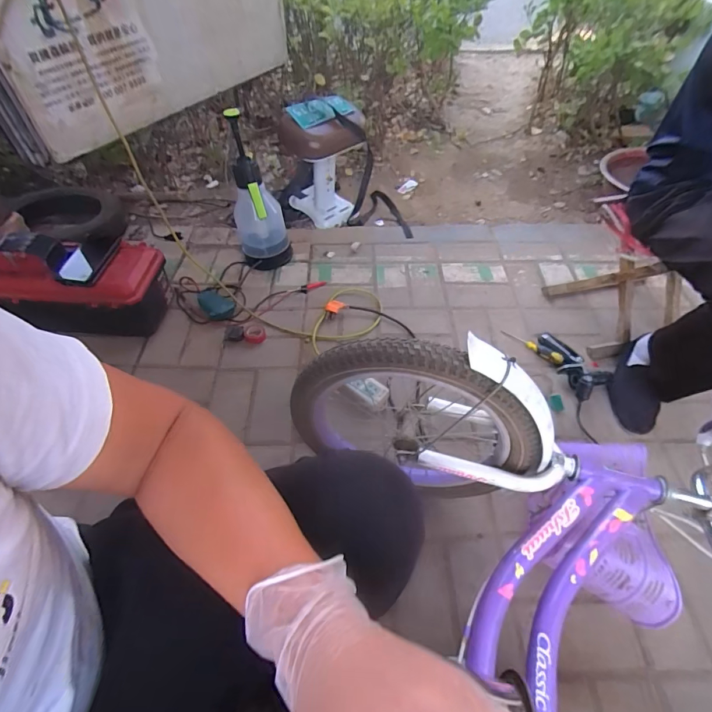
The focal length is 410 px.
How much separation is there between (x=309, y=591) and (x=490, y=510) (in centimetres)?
64.4

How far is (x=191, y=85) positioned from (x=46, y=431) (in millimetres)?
1171

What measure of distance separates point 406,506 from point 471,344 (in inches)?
9.47

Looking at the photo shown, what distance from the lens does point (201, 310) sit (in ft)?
3.562

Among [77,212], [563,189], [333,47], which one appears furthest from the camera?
[333,47]

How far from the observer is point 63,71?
861 millimetres

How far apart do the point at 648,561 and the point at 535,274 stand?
799mm

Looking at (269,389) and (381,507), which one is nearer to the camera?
(381,507)

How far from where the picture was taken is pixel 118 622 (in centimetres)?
34.9

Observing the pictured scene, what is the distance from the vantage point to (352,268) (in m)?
1.221

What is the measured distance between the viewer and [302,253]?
4.150 ft

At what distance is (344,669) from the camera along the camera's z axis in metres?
0.185

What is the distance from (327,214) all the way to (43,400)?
126.8 centimetres

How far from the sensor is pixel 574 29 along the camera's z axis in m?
1.633

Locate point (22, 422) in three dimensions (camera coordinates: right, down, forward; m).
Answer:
(-0.176, 0.035, 0.214)

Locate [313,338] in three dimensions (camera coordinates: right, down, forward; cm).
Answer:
(-10.8, -4.4, 104.0)

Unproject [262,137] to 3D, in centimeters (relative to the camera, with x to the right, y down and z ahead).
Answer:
(-37.9, -88.8, 164.7)

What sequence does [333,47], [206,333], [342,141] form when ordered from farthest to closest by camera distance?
[333,47]
[342,141]
[206,333]

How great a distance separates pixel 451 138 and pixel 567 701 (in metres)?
1.871

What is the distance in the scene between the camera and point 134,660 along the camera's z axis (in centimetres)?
33.7

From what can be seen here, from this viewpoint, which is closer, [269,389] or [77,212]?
[269,389]

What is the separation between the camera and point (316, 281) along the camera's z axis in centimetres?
118.2

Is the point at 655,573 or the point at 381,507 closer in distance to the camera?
the point at 381,507
